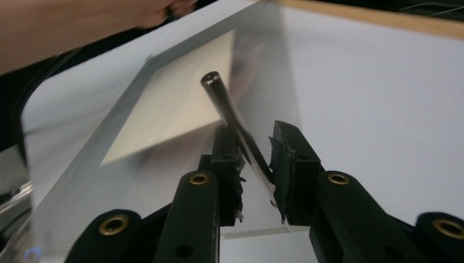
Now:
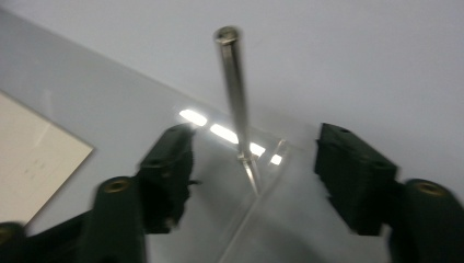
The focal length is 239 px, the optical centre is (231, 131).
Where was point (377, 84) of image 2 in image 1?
out of view
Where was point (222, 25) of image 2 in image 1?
[403, 89]
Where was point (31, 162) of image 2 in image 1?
hidden
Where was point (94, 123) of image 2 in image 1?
[325, 135]
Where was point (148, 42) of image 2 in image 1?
[347, 92]
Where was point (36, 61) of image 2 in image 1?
[268, 93]
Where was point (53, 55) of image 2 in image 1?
[278, 91]
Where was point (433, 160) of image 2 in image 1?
out of view
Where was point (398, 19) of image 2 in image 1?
out of view
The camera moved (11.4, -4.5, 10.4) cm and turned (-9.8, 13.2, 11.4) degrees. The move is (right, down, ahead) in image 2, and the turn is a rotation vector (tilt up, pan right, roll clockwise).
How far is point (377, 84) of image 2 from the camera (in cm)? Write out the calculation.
Match in image 1: out of view, so can't triangulate
Depth by eye ≈ 12.7 cm
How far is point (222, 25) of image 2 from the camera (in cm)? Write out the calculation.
Match in image 1: (403, 89)
Lens distortion: small
Corrected for the turn = (403, 89) rotated by (9.8, -13.2, -11.4) degrees = (323, 27)
Shift in x = 323 - 222 = 101 px
Pixels from centre = 323 - 231 = 92 px
Depth = (focal length × move right - pixels from centre × move ahead) / shift = (239 × 11.4 - 92 × 10.4) / 101 = (2724.6 - 956.8) / 101 = 1767.8 / 101 = 17.5 cm
